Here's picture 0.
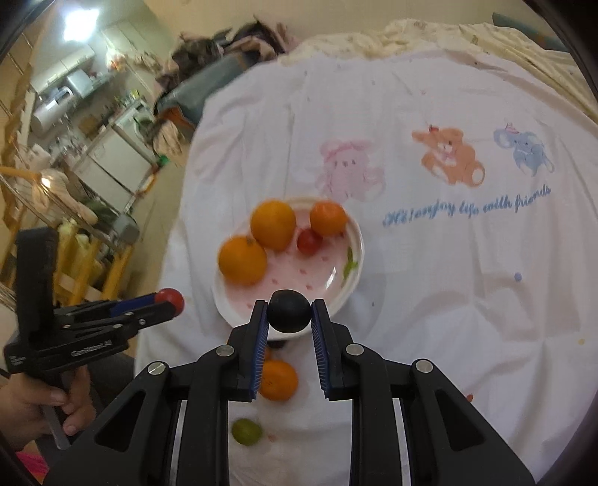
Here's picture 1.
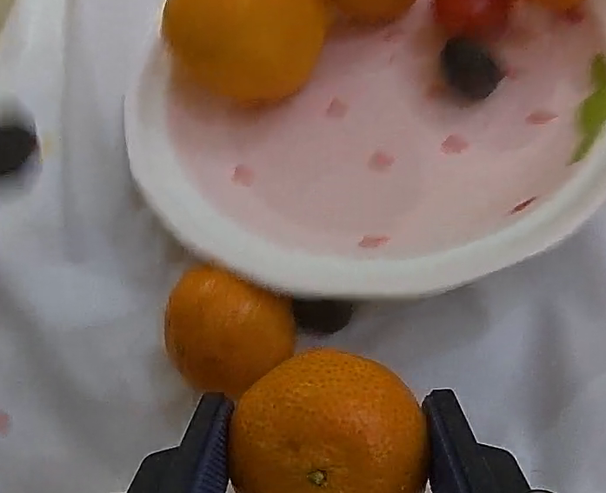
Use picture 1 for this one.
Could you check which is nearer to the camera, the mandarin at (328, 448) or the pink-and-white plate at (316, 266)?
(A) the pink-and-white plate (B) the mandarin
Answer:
(B) the mandarin
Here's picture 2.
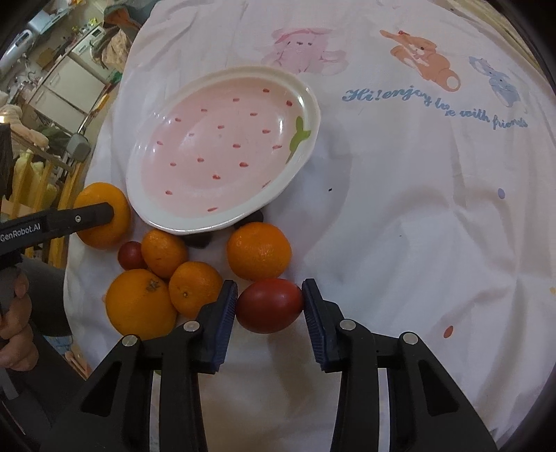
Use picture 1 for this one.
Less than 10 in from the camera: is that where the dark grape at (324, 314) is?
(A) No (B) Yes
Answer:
(B) Yes
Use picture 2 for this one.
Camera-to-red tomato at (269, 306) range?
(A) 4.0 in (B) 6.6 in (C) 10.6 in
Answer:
(A) 4.0 in
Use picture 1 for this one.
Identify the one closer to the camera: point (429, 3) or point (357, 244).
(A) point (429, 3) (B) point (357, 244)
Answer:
(B) point (357, 244)
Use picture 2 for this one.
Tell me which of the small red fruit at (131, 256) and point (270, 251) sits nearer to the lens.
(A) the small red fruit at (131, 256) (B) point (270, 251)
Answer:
(B) point (270, 251)
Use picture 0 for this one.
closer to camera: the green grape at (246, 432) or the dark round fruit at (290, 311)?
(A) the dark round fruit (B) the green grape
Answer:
(A) the dark round fruit
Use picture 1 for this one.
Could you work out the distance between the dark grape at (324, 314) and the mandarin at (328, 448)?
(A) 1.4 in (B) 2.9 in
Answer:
(B) 2.9 in
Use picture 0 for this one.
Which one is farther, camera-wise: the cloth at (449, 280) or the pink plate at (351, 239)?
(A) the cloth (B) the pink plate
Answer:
(B) the pink plate
